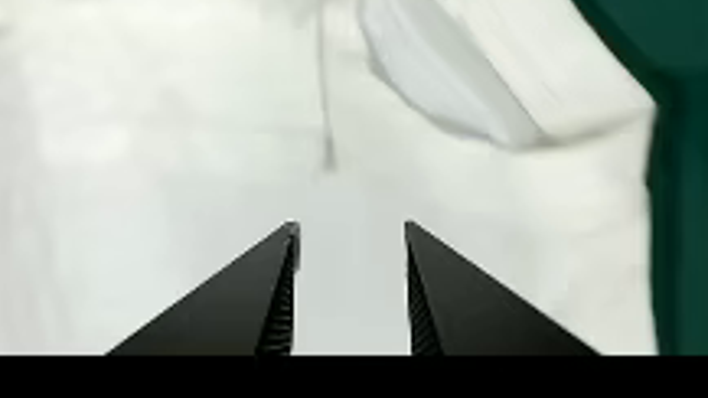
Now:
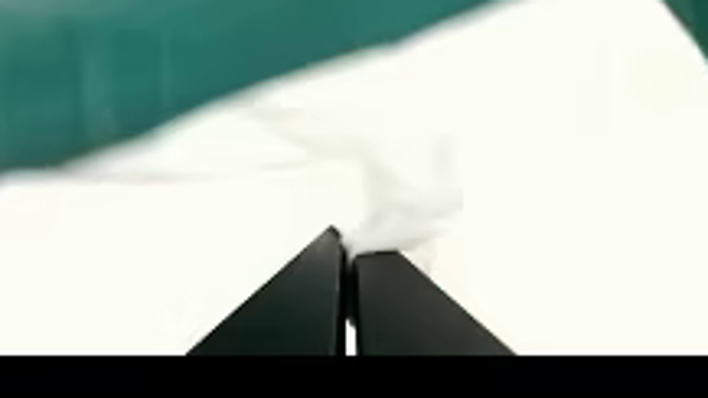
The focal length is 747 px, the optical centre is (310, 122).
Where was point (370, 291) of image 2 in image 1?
on the gripper
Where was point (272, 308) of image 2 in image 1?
on the gripper
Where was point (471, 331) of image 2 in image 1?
on the gripper
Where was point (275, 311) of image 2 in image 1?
on the gripper
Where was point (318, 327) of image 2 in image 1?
on the gripper
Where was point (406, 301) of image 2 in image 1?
on the gripper
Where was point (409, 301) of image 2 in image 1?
on the gripper
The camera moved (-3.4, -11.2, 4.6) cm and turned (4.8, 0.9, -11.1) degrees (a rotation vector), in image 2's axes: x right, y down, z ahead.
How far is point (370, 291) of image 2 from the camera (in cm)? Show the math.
Match in image 1: it moves with the camera, so can't triangulate
Estimated depth: about 15.2 cm
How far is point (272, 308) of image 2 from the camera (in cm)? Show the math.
Match in image 1: it moves with the camera, so can't triangulate
Estimated depth: about 14.3 cm
